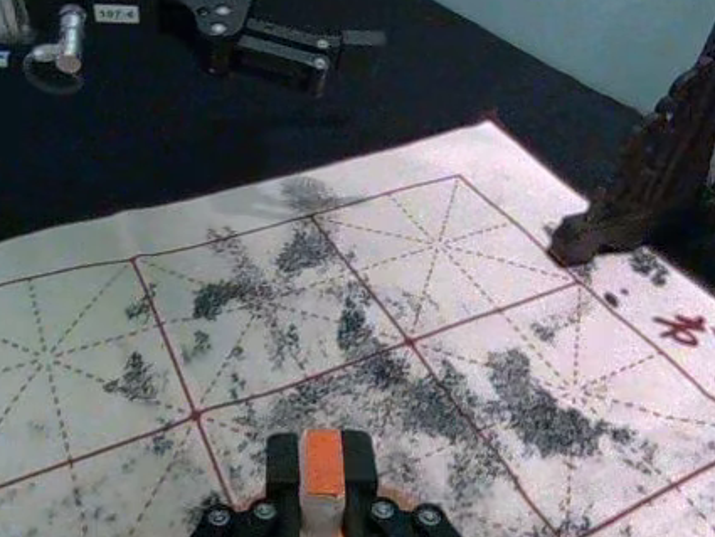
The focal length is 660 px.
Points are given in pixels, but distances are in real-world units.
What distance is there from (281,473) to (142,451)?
12.1 cm

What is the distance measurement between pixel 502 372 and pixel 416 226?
0.100 m

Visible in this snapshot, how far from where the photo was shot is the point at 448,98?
467 millimetres

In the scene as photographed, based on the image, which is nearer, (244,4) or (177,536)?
(177,536)

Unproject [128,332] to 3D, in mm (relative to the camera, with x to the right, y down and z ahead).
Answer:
(-101, 28, 285)

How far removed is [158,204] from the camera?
1.157ft

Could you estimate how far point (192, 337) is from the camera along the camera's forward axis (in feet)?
0.939

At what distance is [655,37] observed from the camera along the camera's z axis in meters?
0.442

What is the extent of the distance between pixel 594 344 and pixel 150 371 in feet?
0.634

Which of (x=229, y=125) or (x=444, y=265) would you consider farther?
(x=229, y=125)

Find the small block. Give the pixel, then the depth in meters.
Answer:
(323, 515), 0.146 meters

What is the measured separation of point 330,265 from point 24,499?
0.169 metres

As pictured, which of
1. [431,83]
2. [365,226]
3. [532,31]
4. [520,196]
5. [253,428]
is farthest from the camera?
[532,31]

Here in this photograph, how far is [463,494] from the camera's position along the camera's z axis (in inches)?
9.66

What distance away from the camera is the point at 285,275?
0.322m

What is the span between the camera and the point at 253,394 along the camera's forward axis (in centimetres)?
26.9

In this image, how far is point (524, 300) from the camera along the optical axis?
322mm

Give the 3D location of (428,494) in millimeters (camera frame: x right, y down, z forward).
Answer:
(25, 81, 244)
